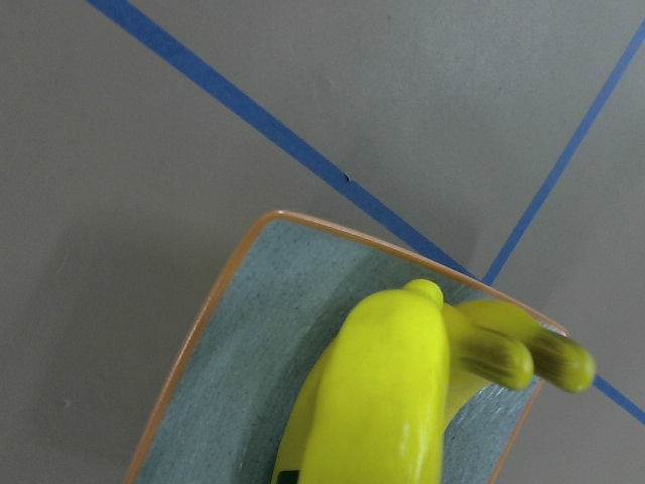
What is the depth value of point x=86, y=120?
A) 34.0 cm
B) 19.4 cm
B
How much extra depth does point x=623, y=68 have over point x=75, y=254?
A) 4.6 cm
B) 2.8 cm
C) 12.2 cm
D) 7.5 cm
C
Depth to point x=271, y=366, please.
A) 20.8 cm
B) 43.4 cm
A
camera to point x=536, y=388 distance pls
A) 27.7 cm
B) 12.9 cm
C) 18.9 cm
A
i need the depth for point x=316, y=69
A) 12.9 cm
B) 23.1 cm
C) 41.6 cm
B
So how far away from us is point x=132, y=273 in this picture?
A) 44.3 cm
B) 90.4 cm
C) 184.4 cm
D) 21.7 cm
D
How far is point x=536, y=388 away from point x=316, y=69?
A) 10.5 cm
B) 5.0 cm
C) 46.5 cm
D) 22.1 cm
D
